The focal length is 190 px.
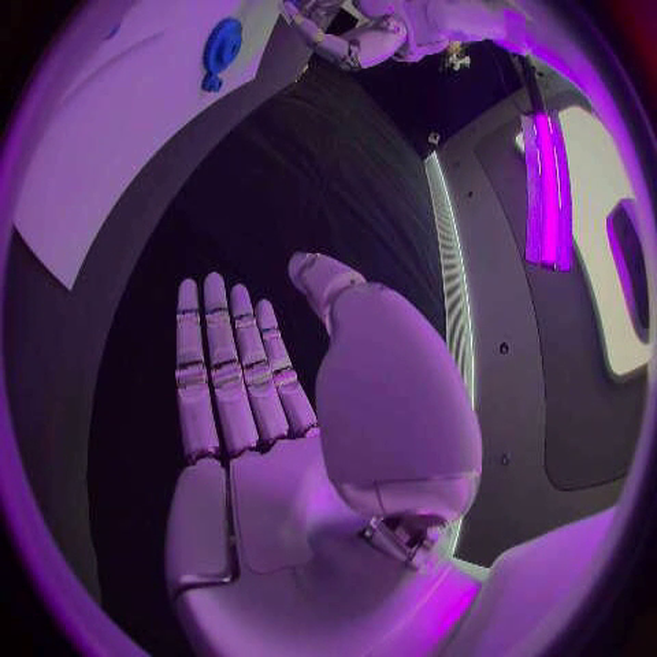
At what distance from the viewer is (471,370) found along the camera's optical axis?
1.245 meters

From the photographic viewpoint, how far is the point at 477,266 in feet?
4.349

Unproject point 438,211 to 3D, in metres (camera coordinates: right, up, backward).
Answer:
(1.345, 1.092, -1.732)

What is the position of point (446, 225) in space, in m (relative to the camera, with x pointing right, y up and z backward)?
(1.363, 0.912, -1.638)

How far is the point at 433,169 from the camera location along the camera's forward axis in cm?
184.5

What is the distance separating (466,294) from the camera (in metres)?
1.406

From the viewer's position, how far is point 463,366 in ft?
4.172

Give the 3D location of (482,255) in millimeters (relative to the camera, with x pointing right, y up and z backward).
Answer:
(1476, 542, -1274)

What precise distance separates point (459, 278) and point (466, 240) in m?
0.356

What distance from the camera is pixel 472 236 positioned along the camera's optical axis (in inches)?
54.23

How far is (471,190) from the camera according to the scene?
1381 millimetres

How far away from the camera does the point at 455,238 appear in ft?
5.093

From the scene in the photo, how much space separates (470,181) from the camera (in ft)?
4.569
